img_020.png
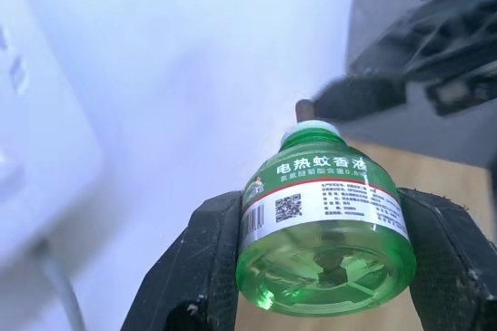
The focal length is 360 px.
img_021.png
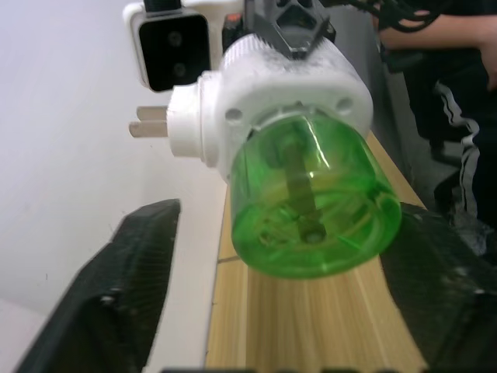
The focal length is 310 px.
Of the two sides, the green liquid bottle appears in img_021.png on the right.
